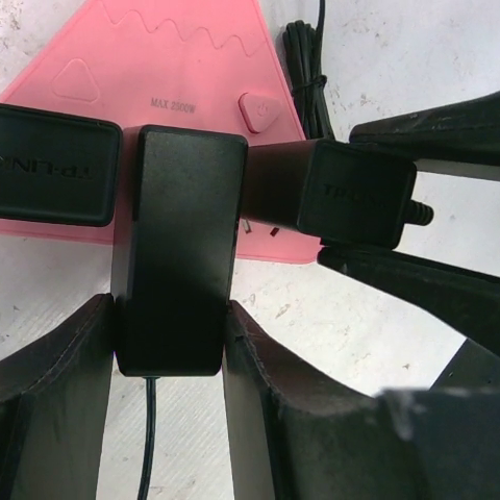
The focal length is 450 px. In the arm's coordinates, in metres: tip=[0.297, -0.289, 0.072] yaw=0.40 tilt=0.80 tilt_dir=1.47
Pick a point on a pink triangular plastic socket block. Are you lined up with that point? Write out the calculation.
Pink triangular plastic socket block: at (151, 61)
Where the gripper would land if lowered straight down: (168, 306)
Offset right in the picture ~ 0.002 m
Offset up in the picture ~ 0.079 m
Picture right, in the arm's axes = (cos(yaw), sin(yaw)) = (cos(0.40), sin(0.40)) = (0.921, 0.389)
Picture up, in the arm's axes = (-sin(yaw), cos(yaw)) = (-0.389, 0.921)
Move = offset right * picture right + offset up * picture up = 0.002 * (0.921, 0.389) + 0.079 * (-0.389, 0.921) = (-0.029, 0.074) m
New position = tip + move = (0.297, -0.289) + (-0.029, 0.074) = (0.268, -0.215) m
Distance to move = sqrt((-0.029)**2 + 0.074**2) = 0.079 m
Lined up (within 0.02 m)? 0.079 >= 0.02, so no
